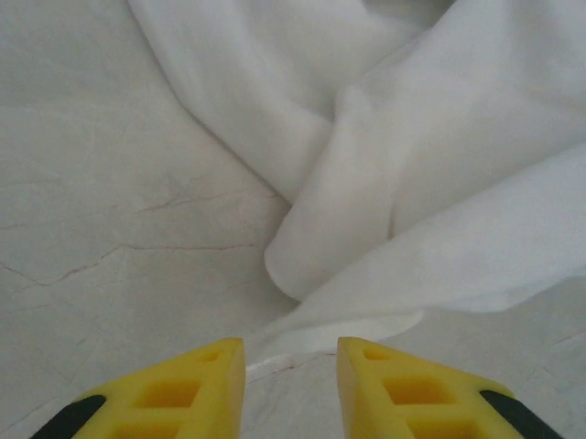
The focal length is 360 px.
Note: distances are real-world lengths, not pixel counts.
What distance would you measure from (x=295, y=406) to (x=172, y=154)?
0.139 m

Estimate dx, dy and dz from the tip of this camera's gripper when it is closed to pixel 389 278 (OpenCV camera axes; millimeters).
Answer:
(36, -14, 37)

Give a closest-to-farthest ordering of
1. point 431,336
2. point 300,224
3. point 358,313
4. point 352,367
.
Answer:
point 352,367 < point 358,313 < point 300,224 < point 431,336

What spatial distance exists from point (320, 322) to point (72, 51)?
0.488 feet

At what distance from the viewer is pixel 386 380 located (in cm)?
7.0

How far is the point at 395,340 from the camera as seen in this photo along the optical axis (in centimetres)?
19.8

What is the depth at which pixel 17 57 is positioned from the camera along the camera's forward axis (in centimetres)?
14.0

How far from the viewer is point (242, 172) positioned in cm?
16.8

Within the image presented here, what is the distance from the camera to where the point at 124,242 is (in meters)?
0.156

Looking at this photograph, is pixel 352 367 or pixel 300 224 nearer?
pixel 352 367

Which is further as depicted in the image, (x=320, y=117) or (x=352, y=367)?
(x=320, y=117)

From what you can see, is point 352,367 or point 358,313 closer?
point 352,367

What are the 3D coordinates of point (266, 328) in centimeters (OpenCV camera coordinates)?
(-1.0, 5.3, 17.6)

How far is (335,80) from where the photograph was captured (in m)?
0.177

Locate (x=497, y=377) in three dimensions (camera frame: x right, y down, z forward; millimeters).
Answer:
(131, 98, 221)

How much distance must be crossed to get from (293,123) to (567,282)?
0.211 metres

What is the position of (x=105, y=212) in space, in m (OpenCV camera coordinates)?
(-0.078, -0.003, 0.153)

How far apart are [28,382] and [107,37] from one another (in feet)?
0.487

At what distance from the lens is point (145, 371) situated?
7.2cm

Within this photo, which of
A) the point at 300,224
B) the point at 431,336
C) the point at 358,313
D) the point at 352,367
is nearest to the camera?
the point at 352,367

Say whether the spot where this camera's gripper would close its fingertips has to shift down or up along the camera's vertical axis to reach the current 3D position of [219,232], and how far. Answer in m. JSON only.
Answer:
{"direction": "up", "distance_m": 0.030}

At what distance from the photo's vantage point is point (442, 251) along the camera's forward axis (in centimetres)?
12.8

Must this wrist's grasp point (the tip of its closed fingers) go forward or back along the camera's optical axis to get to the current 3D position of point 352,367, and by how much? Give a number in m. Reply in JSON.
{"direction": "back", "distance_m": 0.018}

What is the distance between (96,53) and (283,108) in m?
0.081

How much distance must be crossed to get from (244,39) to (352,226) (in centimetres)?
9.8

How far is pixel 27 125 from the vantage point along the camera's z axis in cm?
14.3

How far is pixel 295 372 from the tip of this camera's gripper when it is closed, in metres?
0.100
